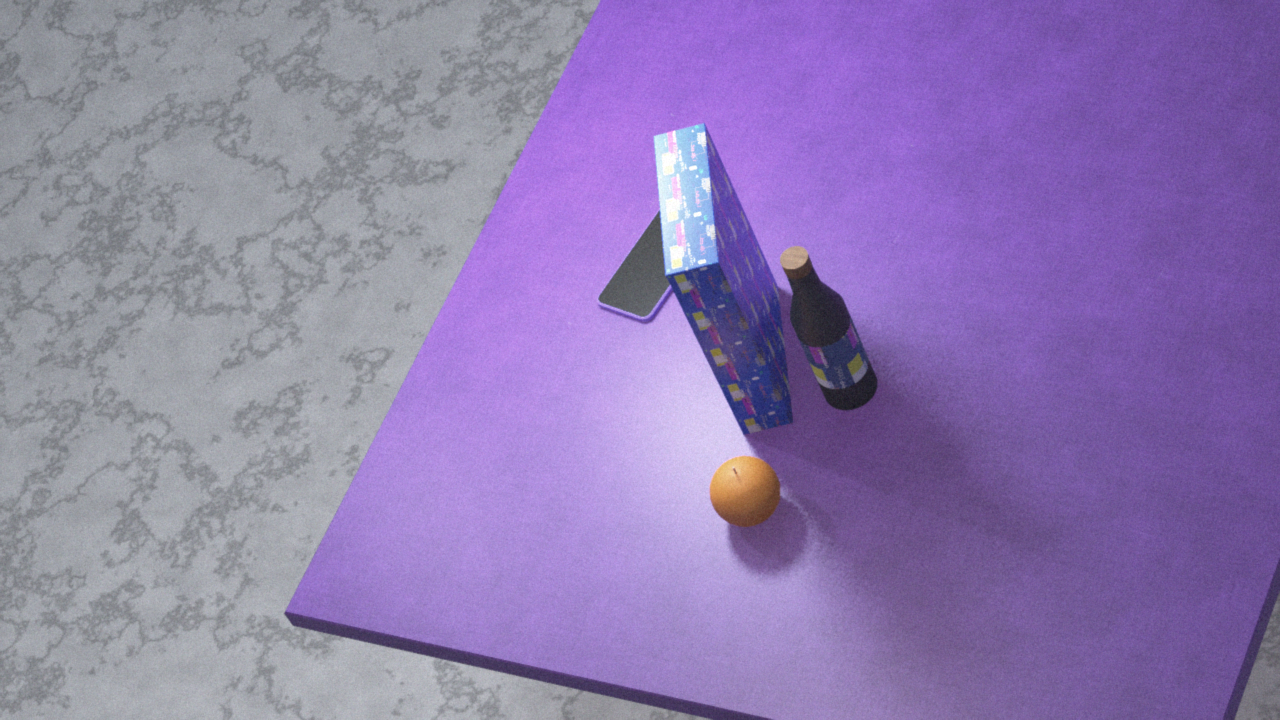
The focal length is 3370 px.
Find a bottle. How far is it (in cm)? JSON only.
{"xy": [827, 335], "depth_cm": 350.5}
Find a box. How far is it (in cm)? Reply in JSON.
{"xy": [722, 279], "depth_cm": 342.4}
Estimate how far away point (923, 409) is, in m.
3.577
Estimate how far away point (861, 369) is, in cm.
356.9
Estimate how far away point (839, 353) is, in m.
3.531
